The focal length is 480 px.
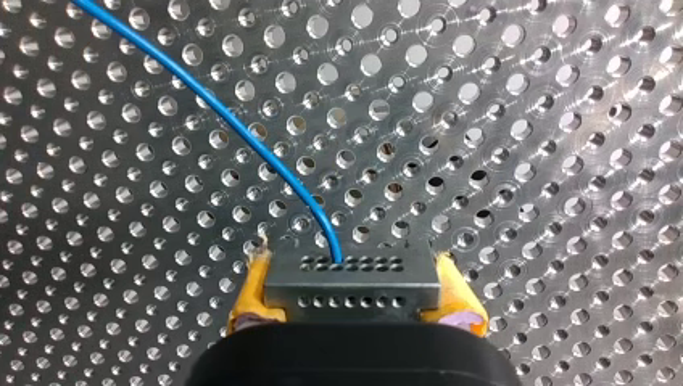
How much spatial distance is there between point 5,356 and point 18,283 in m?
0.062

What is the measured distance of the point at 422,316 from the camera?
0.376 ft

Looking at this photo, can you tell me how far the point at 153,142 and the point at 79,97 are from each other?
41mm

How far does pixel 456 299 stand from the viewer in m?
0.114

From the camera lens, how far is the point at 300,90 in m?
0.224

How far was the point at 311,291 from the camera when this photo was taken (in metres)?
0.114

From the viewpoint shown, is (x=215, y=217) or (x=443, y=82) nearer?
(x=443, y=82)

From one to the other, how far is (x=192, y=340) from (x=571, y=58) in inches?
9.70

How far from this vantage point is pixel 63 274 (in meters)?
0.286

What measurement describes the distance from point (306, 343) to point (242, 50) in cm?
17.2

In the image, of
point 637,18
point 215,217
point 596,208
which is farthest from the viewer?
point 215,217

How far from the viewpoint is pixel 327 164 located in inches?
9.24

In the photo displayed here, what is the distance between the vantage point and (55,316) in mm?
295

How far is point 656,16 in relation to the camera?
0.632 ft

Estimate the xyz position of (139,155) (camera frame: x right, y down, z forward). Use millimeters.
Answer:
(-104, -26, 248)

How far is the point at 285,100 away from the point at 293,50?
0.074 ft

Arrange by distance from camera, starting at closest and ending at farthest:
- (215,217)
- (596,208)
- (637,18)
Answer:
1. (637,18)
2. (596,208)
3. (215,217)

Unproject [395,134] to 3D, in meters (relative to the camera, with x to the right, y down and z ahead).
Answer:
(0.024, -0.034, 0.225)

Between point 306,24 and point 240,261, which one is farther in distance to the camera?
point 240,261

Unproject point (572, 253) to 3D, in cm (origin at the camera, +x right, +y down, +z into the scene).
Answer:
(11.0, 2.3, 23.4)

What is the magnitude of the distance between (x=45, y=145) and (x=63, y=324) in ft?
0.372

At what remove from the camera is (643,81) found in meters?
0.202
